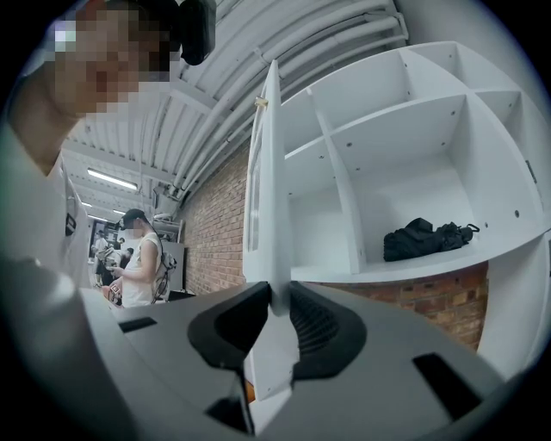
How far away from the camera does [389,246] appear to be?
282 mm

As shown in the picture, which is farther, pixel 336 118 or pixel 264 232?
pixel 336 118

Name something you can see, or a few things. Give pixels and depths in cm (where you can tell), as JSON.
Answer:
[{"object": "open white cabinet", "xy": [388, 172], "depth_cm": 36.0}, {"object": "black bag", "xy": [426, 239]}, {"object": "door", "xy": [266, 172], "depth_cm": 13.3}]

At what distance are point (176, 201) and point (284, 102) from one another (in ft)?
10.83

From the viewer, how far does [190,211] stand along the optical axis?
2183 millimetres

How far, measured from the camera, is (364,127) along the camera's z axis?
0.778 feet

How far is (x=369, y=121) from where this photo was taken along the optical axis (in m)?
0.22

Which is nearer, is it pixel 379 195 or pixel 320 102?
pixel 379 195

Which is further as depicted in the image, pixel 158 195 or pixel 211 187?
pixel 158 195

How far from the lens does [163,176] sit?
2.06m

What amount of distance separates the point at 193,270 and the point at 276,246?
1.99 m

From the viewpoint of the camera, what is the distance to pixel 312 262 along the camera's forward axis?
0.48 m

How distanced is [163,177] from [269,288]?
3.16 m

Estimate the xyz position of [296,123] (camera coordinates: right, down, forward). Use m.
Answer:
(0.085, -0.445, 0.531)

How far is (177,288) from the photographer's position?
5.274 ft

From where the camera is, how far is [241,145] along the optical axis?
135.6 centimetres

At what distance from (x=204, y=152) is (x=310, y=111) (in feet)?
4.67

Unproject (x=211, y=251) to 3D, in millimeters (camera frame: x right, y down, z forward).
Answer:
(-699, 343, 1250)
